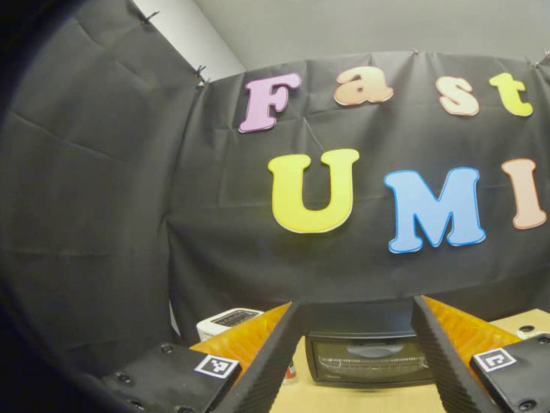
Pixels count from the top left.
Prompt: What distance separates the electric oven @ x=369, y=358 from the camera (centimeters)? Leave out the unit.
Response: 40.3

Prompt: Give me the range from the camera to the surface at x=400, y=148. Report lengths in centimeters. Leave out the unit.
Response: 78.2

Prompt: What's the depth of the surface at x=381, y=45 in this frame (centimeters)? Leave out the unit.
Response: 184.7

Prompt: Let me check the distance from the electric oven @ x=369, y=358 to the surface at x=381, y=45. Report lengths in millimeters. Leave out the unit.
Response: 2865

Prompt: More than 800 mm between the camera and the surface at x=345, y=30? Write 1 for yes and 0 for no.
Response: 1

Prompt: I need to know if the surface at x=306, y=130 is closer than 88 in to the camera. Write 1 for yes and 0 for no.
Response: 1

